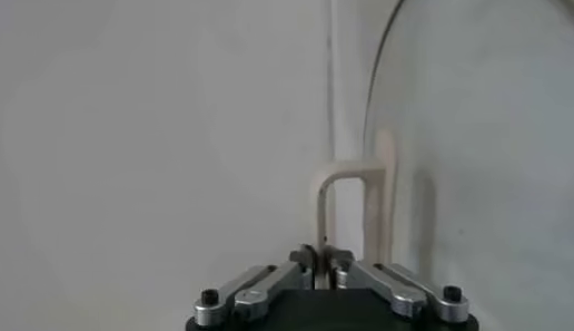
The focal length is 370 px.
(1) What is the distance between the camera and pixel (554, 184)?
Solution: That's 120 mm.
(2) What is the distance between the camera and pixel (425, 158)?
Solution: That's 214 mm.
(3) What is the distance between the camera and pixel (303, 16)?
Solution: That's 534 mm.
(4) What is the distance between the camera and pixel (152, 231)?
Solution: That's 598 mm.
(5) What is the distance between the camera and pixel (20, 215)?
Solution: That's 587 mm.
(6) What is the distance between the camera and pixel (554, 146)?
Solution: That's 119 mm.
